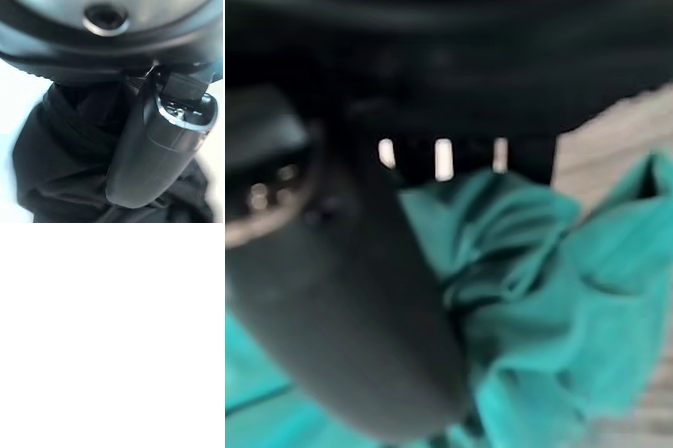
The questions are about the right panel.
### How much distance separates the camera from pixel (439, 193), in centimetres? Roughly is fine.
approximately 9 centimetres

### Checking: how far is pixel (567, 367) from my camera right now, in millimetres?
approximately 90 millimetres

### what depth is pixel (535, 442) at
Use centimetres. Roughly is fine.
approximately 9 centimetres

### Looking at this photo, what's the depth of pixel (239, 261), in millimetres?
approximately 52 millimetres

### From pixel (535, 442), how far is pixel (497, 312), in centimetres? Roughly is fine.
approximately 3 centimetres

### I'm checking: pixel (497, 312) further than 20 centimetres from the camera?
no

